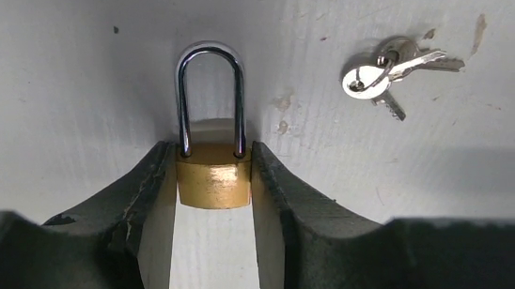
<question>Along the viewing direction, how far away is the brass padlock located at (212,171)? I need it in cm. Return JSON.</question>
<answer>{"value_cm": 14.1}</answer>
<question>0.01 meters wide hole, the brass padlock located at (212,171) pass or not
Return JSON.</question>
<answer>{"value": false}</answer>
